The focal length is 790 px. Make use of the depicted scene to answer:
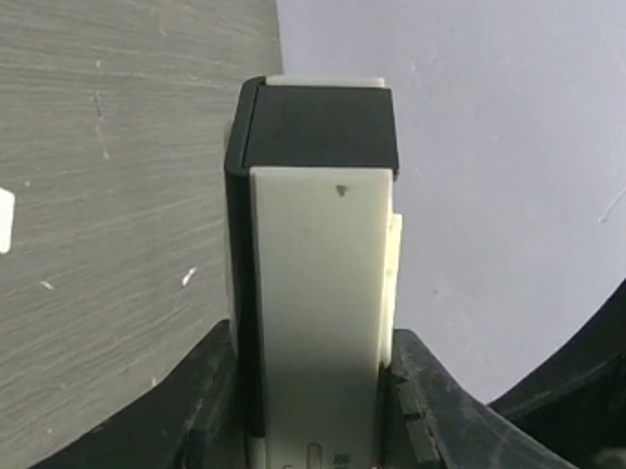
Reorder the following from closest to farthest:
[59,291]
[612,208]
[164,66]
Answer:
[59,291] < [164,66] < [612,208]

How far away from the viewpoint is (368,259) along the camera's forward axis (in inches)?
4.28

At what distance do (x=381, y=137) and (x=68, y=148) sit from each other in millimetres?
337

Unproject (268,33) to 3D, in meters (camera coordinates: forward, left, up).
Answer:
(0.760, 0.043, 0.194)

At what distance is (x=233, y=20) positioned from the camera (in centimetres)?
67.1

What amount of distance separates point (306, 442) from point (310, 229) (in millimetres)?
42

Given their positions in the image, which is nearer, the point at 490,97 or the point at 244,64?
the point at 244,64

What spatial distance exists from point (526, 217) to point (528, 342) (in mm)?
131

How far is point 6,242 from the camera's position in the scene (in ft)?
1.173

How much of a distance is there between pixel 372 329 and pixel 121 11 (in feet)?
1.349

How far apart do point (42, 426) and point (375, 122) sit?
0.319 meters

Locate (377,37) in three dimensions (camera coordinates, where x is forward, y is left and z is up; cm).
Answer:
(79.5, -6.6, 19.9)

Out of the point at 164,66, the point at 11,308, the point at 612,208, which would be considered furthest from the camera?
the point at 612,208

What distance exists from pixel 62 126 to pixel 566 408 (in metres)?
0.294

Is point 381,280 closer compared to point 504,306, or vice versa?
point 381,280

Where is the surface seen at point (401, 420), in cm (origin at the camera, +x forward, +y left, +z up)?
(9.7, -1.1, -2.3)

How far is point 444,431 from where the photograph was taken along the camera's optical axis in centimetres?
9.0

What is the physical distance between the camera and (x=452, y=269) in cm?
81.4

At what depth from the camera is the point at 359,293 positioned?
0.112 metres

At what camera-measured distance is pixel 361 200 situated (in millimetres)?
104

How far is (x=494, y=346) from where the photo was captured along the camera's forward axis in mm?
817

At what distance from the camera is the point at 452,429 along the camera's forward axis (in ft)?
0.300

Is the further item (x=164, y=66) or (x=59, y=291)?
(x=164, y=66)
